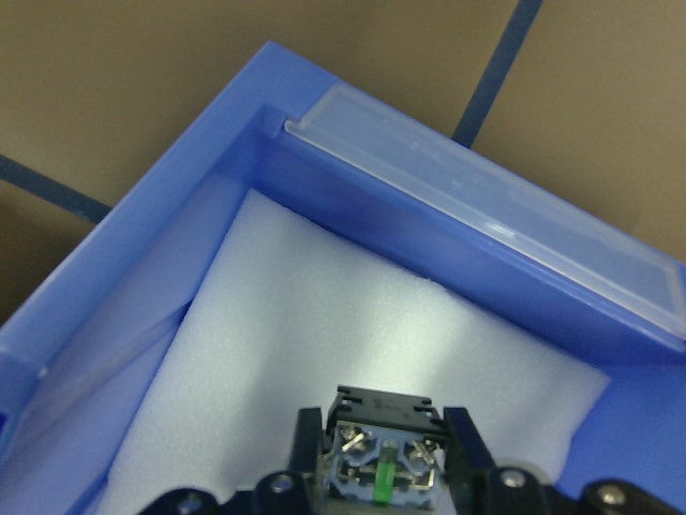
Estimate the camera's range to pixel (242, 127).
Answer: Close to 5.8 inches.
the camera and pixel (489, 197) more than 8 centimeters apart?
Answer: yep
